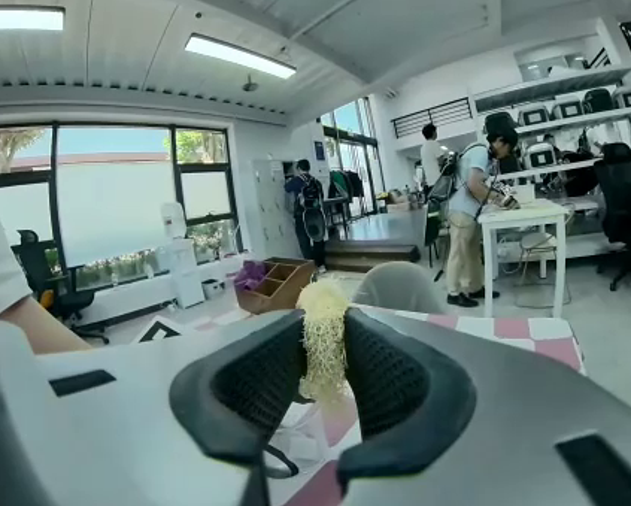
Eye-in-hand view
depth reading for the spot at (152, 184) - 9.2 ft
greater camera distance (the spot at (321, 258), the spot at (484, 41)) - the spot at (321, 258)
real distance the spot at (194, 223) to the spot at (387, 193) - 15.2 ft
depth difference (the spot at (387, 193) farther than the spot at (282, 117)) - 6.1 ft
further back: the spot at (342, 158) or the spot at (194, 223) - the spot at (342, 158)
